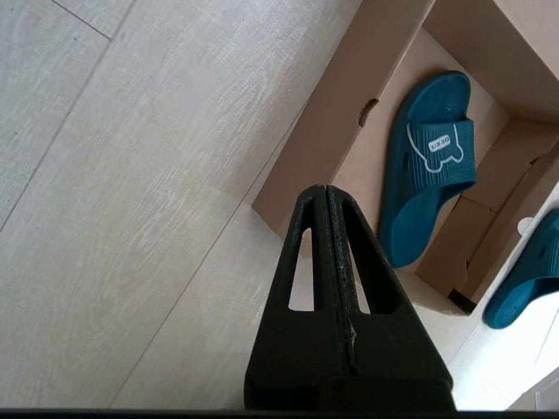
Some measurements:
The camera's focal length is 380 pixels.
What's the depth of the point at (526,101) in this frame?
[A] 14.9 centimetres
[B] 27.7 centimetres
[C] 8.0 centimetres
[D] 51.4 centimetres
D
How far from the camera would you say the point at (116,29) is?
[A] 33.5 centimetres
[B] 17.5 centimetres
A
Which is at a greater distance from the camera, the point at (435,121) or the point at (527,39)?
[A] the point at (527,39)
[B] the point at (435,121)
B
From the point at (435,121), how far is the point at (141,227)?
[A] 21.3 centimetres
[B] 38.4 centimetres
B
